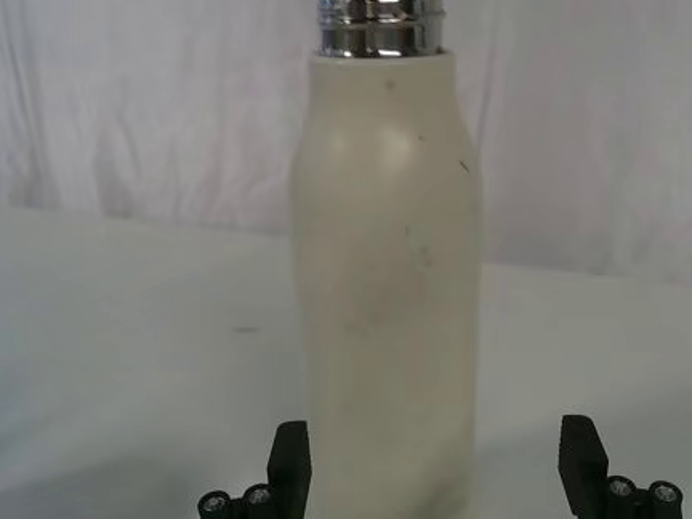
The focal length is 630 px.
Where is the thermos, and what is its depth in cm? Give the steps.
Location: (385, 305)
Opposite edges: (295, 281), (479, 281)
Span in the image = 479 - 295 = 184 px
Real span ≈ 6.6 cm
Depth = focal length * real span / span in the image = 630 * 6.6 / 184 = 22.6 cm
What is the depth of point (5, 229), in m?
0.646
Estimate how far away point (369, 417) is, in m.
0.226
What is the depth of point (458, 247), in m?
0.216
